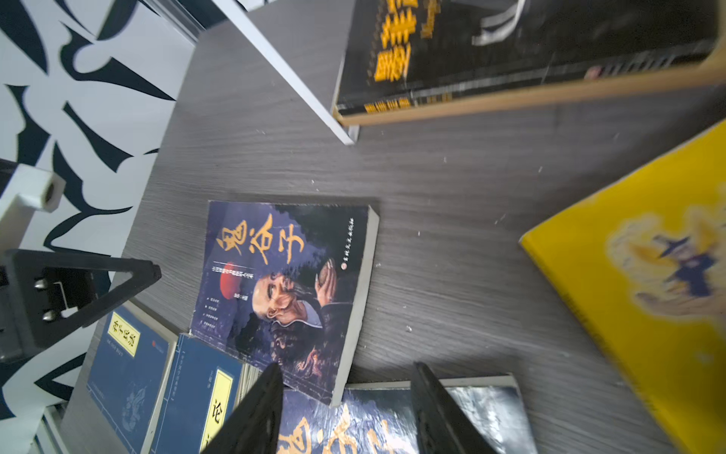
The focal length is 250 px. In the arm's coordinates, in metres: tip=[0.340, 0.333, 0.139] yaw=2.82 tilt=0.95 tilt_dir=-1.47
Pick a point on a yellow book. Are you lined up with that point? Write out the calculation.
Yellow book: at (647, 283)
Spot straight below the gripper: (420, 353)
Error right in the image ≈ 0.125 m
Error up in the image ≈ 0.035 m
Image right, in the arm's axes = (cos(yaw), sin(yaw)) = (cos(2.82), sin(2.82)) = (-0.949, 0.316)
Image up, in the arm's axes = (-sin(yaw), cos(yaw)) = (-0.316, -0.949)
Move = error right * image right + error up * image up = 0.125 * (-0.949, 0.316) + 0.035 * (-0.316, -0.949) = (-0.130, 0.006) m
Target = tip + move = (0.340, 0.333) + (-0.130, 0.006) = (0.210, 0.339) m
Length of the move = sqrt((-0.130)^2 + 0.006^2) = 0.130 m
Lined up (within 0.02 m)? 0.130 >= 0.02, so no
